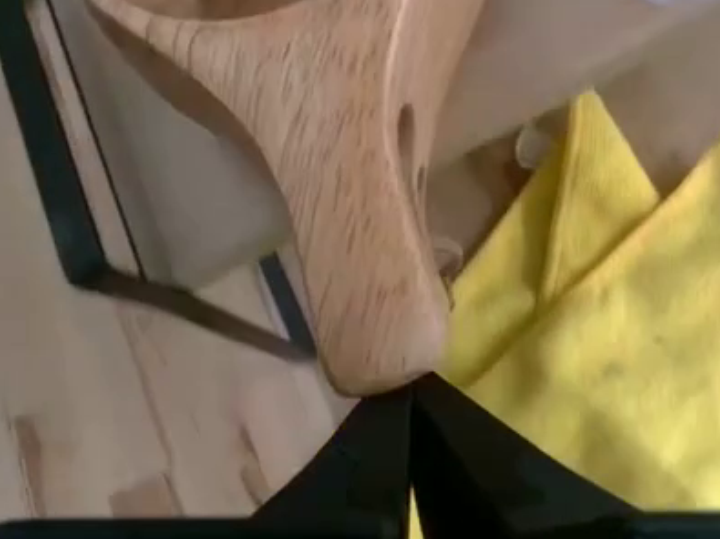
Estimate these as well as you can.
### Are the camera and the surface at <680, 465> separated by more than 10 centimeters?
yes

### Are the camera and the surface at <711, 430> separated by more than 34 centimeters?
no

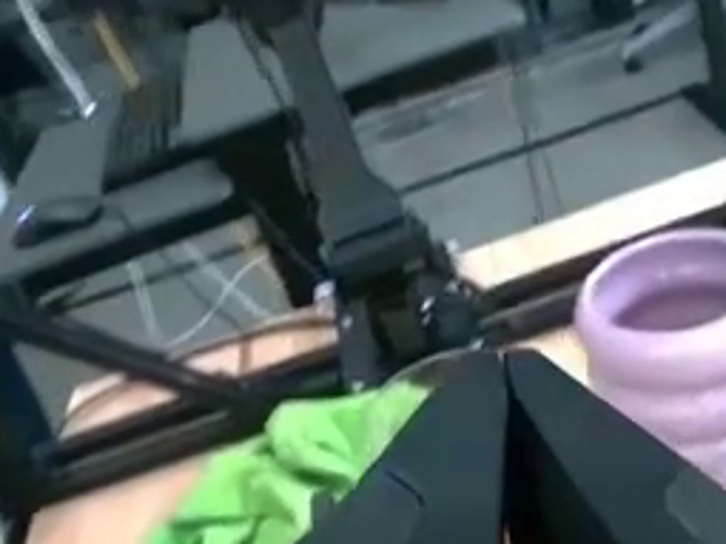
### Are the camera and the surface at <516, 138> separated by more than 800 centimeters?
no

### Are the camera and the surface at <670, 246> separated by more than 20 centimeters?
yes

